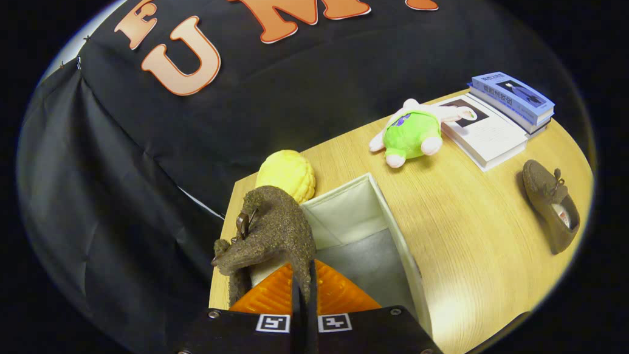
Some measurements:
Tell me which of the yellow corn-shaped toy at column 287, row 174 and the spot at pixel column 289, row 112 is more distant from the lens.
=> the spot at pixel column 289, row 112
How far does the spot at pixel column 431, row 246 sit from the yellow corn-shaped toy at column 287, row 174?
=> roughly 33.7 cm
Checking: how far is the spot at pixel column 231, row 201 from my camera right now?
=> roughly 67.1 cm
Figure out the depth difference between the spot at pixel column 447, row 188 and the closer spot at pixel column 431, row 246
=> roughly 6.0 cm
